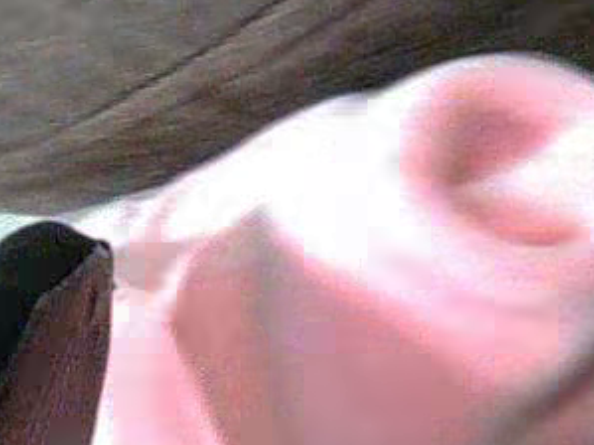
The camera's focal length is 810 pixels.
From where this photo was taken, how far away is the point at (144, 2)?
~11.6 centimeters
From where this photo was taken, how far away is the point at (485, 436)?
~8.7 centimeters
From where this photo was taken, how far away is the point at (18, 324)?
~7.4 centimeters
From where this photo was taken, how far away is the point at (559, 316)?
~8.2 centimeters
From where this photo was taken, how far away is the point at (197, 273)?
~11.2 centimeters
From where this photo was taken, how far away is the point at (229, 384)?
~10.5 centimeters
